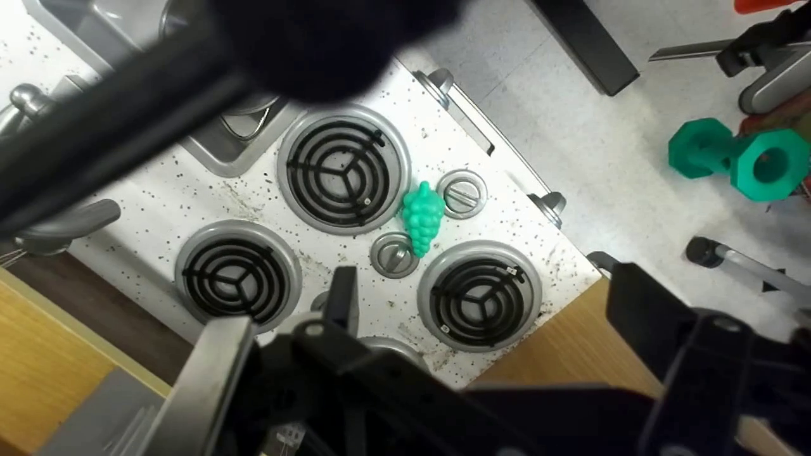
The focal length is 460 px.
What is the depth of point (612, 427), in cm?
8.6
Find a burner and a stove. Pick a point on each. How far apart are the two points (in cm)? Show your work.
Burner: at (342, 166), depth ≈ 46.5 cm
Stove: at (479, 282), depth ≈ 48.7 cm
Difference across the image ≈ 18.4 cm
Depth difference = 48.7 - 46.5 = 2.2 cm
Straight-line distance = sqrt(difference across the image^2 + depth difference^2) = sqrt(18.4^2 + 2.2^2) = 18.5 cm
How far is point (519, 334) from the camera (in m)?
0.512
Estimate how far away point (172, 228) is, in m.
0.490
